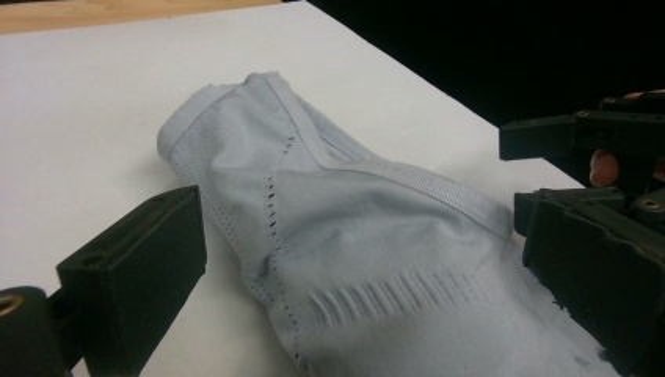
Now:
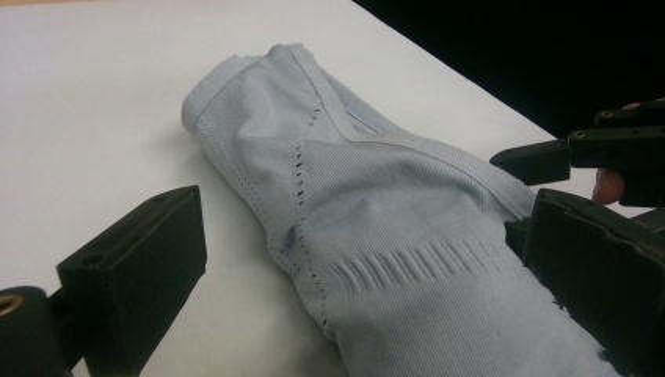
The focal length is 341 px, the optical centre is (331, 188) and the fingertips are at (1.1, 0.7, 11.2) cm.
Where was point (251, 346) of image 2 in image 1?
out of view
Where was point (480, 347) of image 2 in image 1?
out of view
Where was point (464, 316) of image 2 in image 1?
[431, 351]
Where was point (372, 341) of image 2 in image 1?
[342, 375]
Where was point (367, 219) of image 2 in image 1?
[340, 249]
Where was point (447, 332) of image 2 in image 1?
[415, 367]
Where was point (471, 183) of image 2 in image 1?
[445, 209]
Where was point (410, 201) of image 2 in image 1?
[383, 231]
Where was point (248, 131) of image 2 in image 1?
[222, 161]
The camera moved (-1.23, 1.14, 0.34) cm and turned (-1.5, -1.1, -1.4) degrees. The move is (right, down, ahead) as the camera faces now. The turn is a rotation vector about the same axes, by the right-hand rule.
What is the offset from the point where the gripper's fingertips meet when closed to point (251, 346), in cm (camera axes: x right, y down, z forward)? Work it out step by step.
Match in image 1: out of view, so can't triangulate
Depth ≈ 15.9 cm
Right of the camera = (x - centre x) * depth / focal length = (251 - 331) * 15.9 / 341 = -3.7 cm
Down from the camera = (y - centre y) * depth / focal length = (346 - 188) * 15.9 / 341 = 7.4 cm
Offset = (right, down, depth) - fingertips = (-3.7, 7.4, 15.9) - (1.1, 0.7, 11.2) = (-4.8, 6.7, 4.7) cm
Would the fingertips close on that exact spot? no
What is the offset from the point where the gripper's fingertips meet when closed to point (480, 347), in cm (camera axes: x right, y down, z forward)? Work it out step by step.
Match in image 1: out of view, so can't triangulate
Depth ≈ 11.5 cm
Right of the camera = (x - centre x) * depth / focal length = (480 - 331) * 11.5 / 341 = 5.0 cm
Down from the camera = (y - centre y) * depth / focal length = (347 - 188) * 11.5 / 341 = 5.4 cm
Offset = (right, down, depth) - fingertips = (5.0, 5.4, 11.5) - (1.1, 0.7, 11.2) = (3.9, 4.7, 0.3) cm
Would the fingertips close on that exact spot? no
